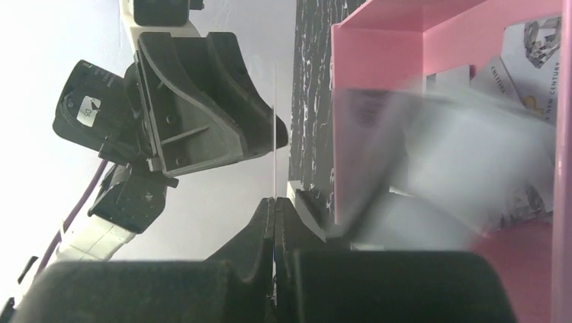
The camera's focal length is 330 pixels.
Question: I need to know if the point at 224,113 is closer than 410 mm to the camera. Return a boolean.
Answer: true

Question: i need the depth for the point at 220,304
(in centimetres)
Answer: Roughly 3.2 cm from the viewpoint.

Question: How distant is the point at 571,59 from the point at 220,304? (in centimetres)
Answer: I'd say 10.8 cm.

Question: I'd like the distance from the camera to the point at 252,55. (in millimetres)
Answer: Close to 662 mm.

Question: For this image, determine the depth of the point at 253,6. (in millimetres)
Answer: About 627 mm from the camera.

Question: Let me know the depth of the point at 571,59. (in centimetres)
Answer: About 8.9 cm.

